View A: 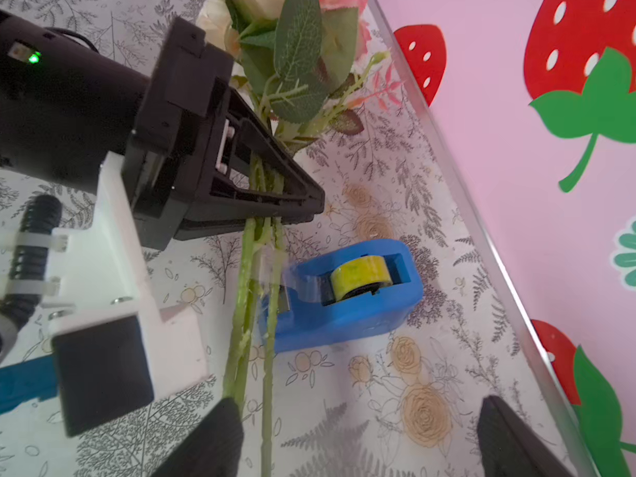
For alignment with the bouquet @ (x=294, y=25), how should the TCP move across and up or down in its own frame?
0.036 m left; 0.093 m up

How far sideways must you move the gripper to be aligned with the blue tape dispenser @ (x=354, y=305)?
0.006 m left

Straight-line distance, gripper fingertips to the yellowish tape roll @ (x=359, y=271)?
0.146 m

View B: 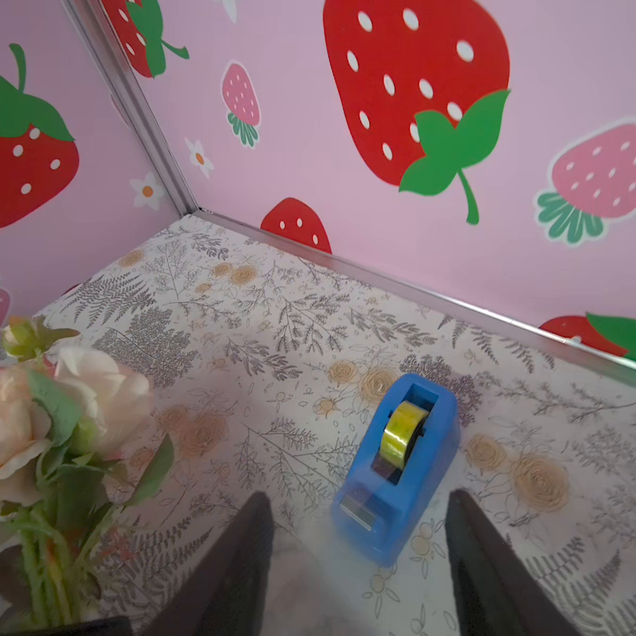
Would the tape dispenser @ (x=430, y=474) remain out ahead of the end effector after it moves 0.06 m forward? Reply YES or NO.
YES

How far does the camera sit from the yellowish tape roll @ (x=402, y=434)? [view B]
0.243 m

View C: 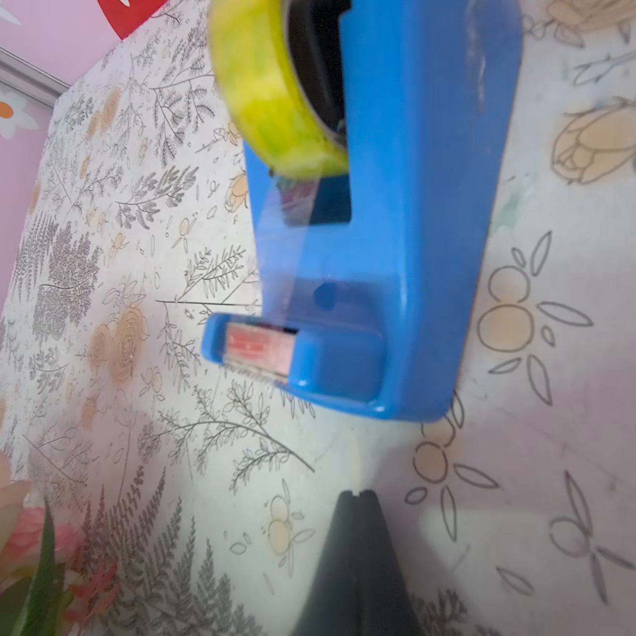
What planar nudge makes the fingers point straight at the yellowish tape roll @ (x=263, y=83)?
0.018 m left; 0.094 m up

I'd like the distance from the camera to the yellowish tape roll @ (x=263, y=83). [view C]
0.065 m

